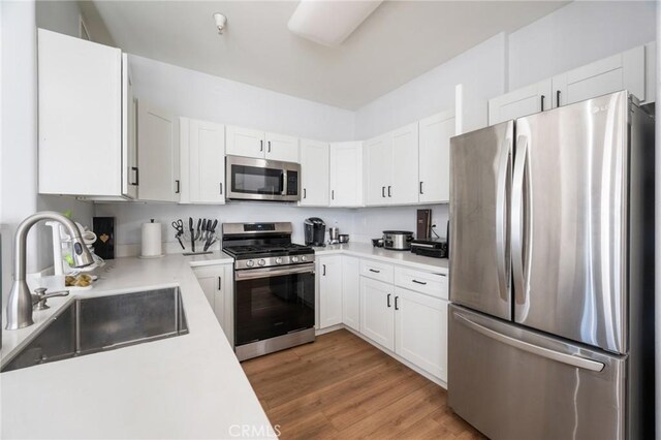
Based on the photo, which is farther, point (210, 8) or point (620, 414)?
point (210, 8)

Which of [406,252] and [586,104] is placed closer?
[586,104]

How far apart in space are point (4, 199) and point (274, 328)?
1.93 metres

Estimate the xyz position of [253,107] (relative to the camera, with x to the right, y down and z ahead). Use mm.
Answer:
(-897, -1306, 3094)

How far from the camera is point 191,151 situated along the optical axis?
8.04ft

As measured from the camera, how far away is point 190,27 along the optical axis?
212cm

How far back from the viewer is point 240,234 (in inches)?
112

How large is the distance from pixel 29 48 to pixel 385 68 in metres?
2.60

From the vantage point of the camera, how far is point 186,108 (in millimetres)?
2729

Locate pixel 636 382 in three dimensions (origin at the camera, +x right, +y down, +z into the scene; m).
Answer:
(1.28, 0.68, 1.11)

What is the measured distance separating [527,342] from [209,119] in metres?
3.20

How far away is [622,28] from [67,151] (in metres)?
3.35

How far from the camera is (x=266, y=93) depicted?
10.4 feet

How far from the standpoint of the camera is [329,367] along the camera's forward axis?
227 cm

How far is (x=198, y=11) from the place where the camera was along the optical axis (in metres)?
1.94

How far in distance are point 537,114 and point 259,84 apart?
2717 millimetres

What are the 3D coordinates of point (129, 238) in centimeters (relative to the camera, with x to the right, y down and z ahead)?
(-185, 17, 244)

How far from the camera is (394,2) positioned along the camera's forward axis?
1.86 meters

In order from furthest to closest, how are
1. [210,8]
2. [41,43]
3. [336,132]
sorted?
[336,132], [210,8], [41,43]

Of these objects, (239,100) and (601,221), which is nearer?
(601,221)

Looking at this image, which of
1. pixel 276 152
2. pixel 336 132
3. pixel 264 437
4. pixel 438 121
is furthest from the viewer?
pixel 336 132

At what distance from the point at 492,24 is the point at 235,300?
3.12m

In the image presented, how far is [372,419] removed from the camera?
1.69m
